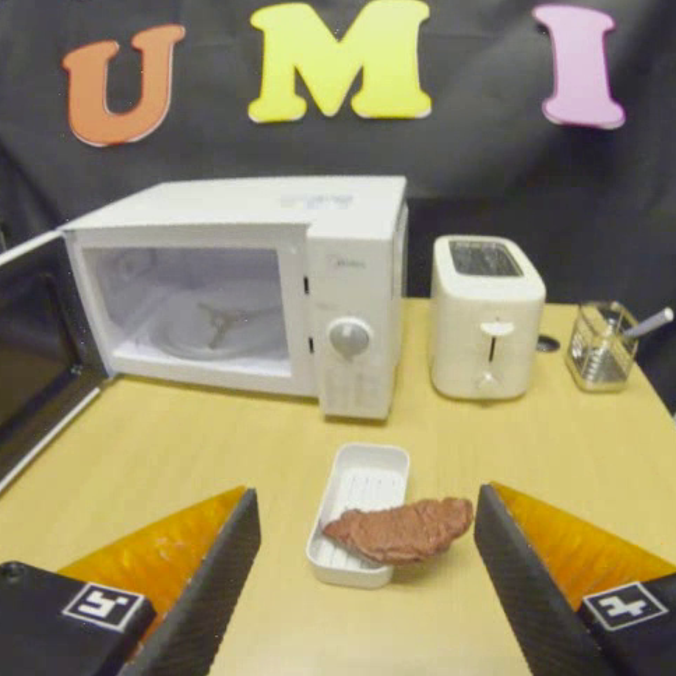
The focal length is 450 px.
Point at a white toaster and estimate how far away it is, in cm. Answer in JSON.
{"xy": [488, 298], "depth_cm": 48.2}
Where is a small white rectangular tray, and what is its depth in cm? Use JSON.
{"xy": [369, 475], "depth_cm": 42.3}
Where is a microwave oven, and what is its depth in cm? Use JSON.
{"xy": [219, 284], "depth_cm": 73.7}
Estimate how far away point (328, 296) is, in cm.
42.7
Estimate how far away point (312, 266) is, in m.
0.413
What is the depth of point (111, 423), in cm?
50.8
